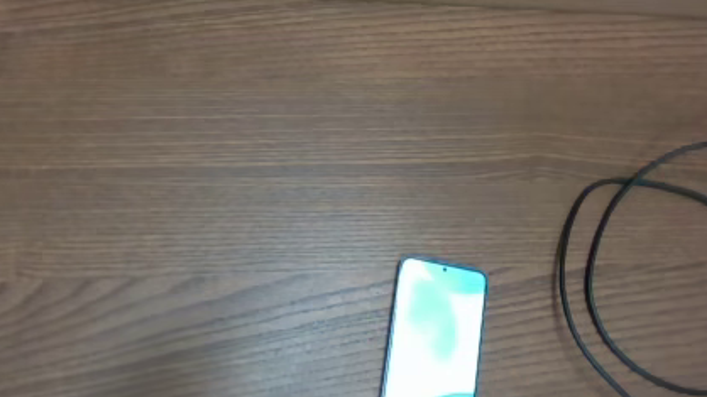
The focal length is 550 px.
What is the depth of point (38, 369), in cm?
39.9
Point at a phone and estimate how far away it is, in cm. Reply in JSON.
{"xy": [438, 304], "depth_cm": 44.6}
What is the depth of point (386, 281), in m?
0.45
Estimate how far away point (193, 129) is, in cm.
45.6
